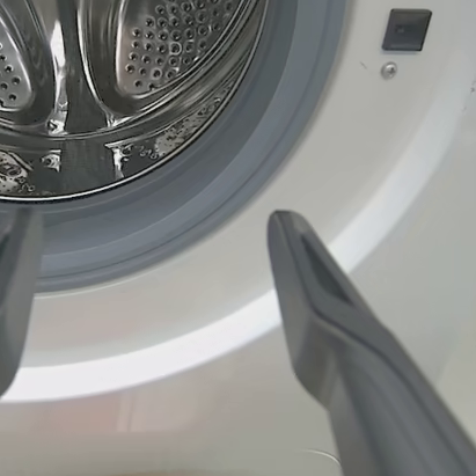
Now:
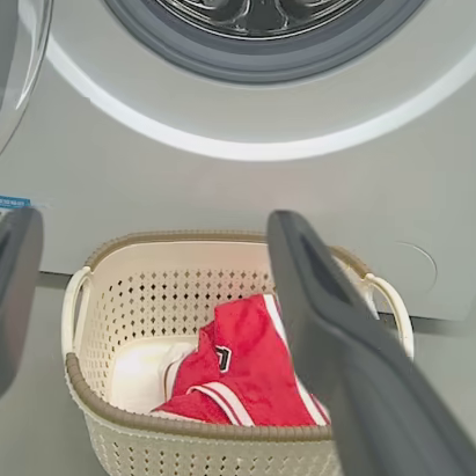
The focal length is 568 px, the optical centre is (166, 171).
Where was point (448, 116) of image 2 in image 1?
hidden
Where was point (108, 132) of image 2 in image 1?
out of view
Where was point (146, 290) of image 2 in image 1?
out of view
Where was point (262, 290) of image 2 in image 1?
out of view
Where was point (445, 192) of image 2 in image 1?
hidden
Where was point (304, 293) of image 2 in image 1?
on the gripper
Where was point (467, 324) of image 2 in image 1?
out of view
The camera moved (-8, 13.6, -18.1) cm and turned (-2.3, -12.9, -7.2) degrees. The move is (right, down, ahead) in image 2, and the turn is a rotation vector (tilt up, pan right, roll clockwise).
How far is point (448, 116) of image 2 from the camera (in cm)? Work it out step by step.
In image 1: hidden, so can't triangulate
Depth by eye ≈ 49.9 cm
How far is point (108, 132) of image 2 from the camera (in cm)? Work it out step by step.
In image 1: out of view, so can't triangulate
Depth by eye ≈ 54.8 cm
